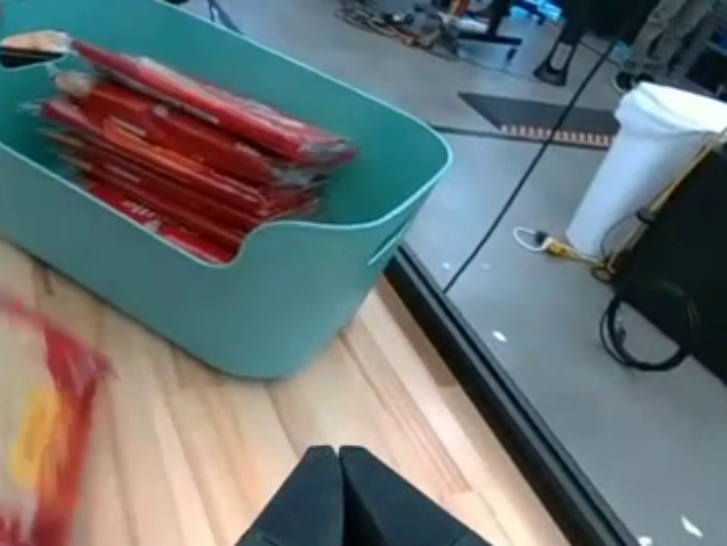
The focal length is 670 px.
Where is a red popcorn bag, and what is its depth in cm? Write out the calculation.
Position in the image: (311, 146)
Opposite edges: (70, 46), (344, 161)
Apparent span = sqrt((344 - 70)^2 + (161 - 46)^2) = 297 px
Actual span: about 17.9 cm
Depth = focal length * actual span / apparent span = 670 * 17.9 / 297 = 40.4 cm
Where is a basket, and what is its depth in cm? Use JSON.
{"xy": [251, 313], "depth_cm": 34.0}
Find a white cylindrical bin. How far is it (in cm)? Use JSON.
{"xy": [670, 118], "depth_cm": 205.6}
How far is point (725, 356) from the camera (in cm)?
203.8
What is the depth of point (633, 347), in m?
2.058
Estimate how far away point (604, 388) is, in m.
1.911
